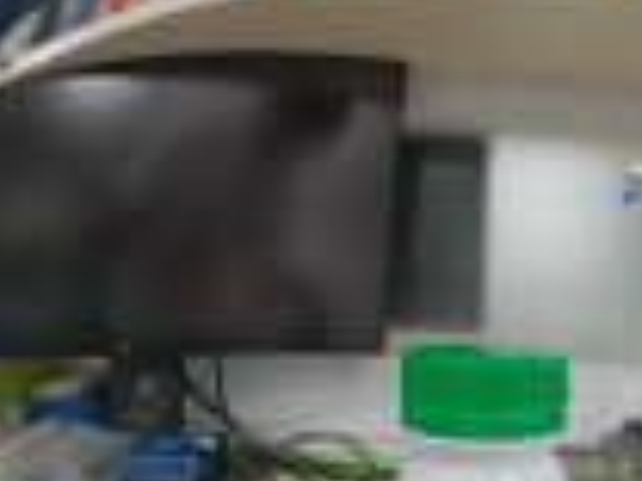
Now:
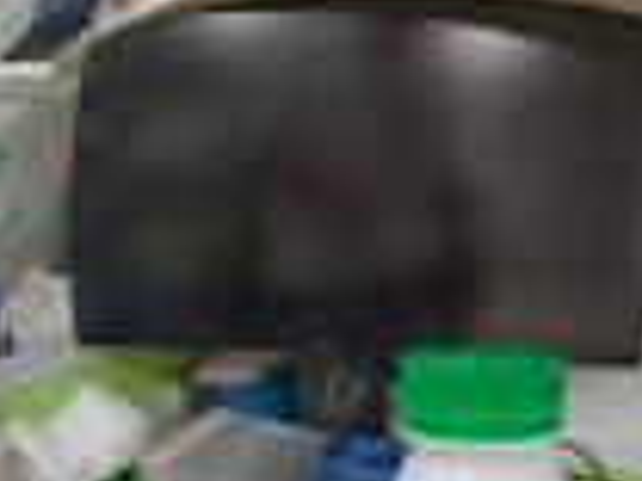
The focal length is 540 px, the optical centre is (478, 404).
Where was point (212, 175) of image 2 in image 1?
[50, 210]
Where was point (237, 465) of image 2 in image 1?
[58, 452]
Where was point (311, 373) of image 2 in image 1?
[120, 384]
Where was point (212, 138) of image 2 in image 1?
[53, 180]
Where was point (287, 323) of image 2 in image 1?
[98, 331]
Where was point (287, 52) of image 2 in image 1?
[111, 109]
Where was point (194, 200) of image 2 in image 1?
[36, 231]
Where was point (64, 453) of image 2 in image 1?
out of view
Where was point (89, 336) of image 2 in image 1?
out of view
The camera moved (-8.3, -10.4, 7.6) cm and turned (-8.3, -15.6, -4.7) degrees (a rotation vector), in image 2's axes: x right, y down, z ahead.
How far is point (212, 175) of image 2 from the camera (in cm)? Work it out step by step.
In image 1: (50, 210)
Lens distortion: too large to triangulate
Depth by eye ≈ 39.9 cm
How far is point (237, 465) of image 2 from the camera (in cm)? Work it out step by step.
In image 1: (58, 452)
Lens distortion: too large to triangulate
Depth by eye ≈ 44.4 cm
